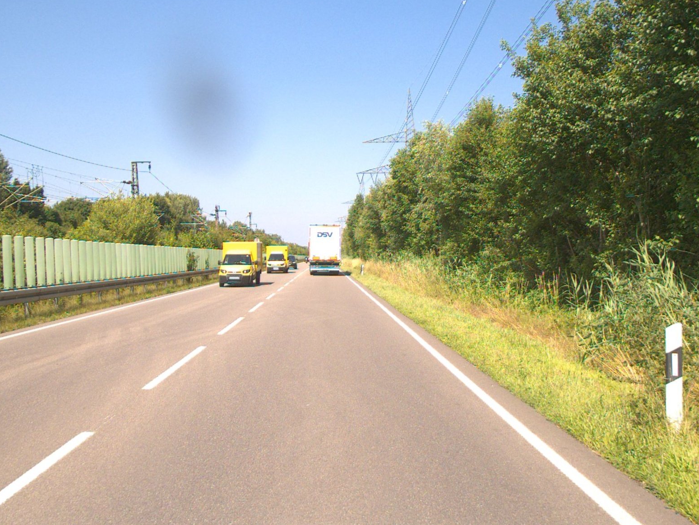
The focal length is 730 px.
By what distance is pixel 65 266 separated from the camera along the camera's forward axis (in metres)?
20.7

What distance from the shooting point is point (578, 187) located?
59.6ft

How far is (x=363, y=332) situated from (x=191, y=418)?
793 cm

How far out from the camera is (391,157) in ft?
169

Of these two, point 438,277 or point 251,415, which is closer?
point 251,415

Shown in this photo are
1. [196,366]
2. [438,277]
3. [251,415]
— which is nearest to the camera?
[251,415]

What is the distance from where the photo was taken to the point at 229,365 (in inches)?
407

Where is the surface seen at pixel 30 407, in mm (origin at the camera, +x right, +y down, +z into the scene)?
(-3263, 1408, 7395)

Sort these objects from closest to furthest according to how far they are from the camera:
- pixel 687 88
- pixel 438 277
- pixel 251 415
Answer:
1. pixel 251 415
2. pixel 687 88
3. pixel 438 277

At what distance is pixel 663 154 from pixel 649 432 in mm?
9777

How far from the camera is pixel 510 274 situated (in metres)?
24.8

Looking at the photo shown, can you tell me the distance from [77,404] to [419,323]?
10.3 meters

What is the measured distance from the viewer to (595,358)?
11.2 m

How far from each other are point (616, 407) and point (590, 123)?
404 inches

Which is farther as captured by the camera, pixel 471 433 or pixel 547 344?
pixel 547 344

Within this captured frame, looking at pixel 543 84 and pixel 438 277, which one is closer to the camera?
pixel 543 84

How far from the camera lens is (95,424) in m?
6.60

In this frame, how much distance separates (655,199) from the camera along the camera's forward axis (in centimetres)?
1506

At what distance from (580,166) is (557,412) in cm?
1222

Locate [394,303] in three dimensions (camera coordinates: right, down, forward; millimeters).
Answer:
(1428, 1266, 23406)

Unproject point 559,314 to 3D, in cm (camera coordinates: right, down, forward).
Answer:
(504, 120, 1761)

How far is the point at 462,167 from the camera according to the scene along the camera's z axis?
31147 mm

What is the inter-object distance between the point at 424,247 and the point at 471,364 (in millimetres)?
37835
